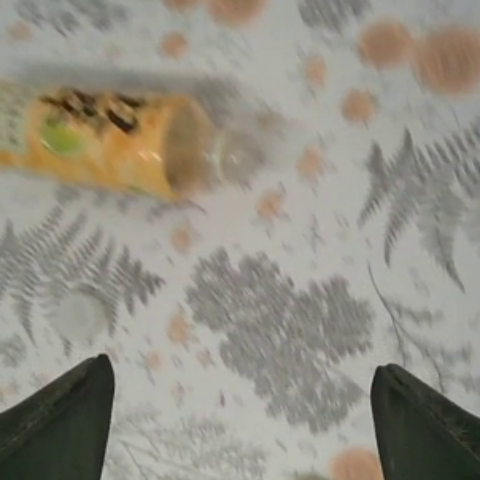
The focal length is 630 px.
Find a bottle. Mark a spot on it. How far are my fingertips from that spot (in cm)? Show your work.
Where the fingertips would meet: pixel (240, 372), depth: about 14.9 cm
Bottle: pixel (154, 143), depth: about 34.7 cm
Forward = object depth - fingertip depth = 34.7 - 14.9 = 19.8 cm
Right of the fingertips: about -5.0 cm
Down from the fingertips: about -10.1 cm
Distance = sqrt(forward^2 + right^2 + down^2) = sqrt(19.8^2 + (-5.0)^2 + (-10.1)^2) = 22.8 cm
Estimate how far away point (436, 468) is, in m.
0.10
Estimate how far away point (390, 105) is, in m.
0.36
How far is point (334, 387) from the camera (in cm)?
35.8
